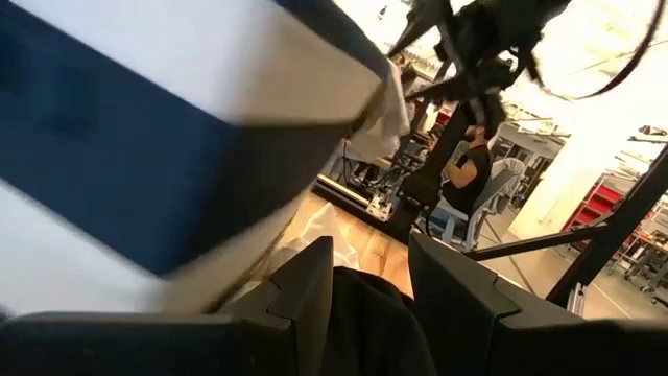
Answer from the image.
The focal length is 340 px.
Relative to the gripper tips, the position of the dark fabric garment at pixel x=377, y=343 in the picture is lower.
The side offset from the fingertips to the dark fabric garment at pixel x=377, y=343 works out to 0.6 in to the right.
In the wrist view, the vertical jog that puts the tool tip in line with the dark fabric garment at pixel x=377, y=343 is 4.0 in down.
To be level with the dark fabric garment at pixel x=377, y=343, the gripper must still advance 2.6 in.
